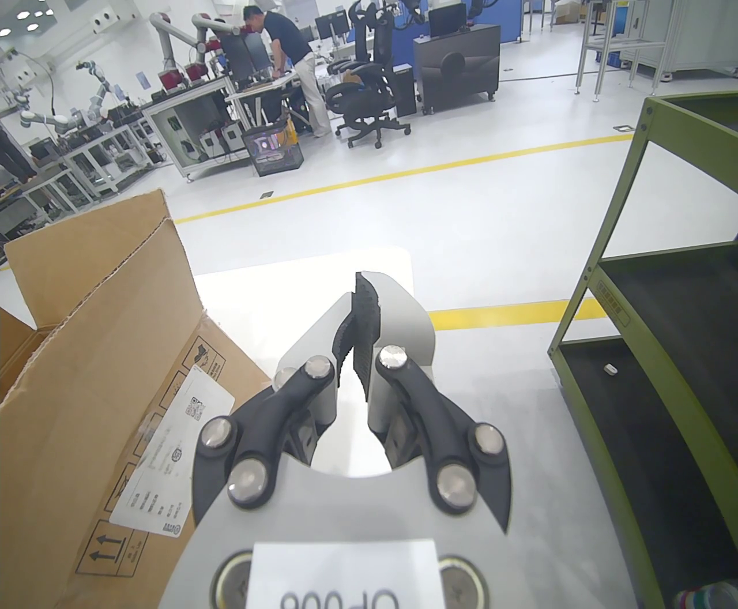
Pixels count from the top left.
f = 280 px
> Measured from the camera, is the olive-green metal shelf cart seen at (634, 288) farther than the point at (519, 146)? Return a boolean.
false
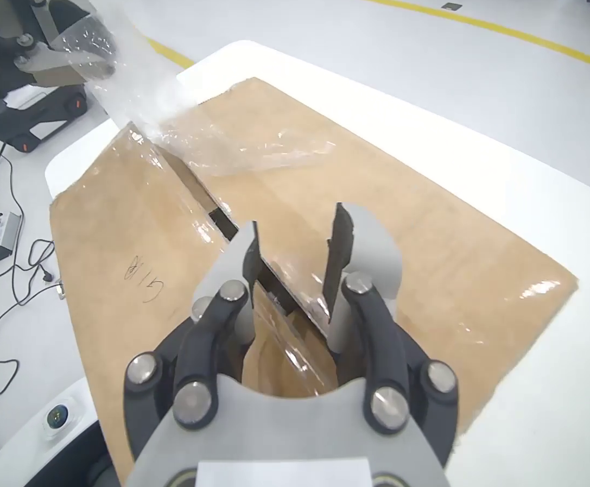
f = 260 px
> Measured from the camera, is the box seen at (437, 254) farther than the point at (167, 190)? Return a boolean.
false
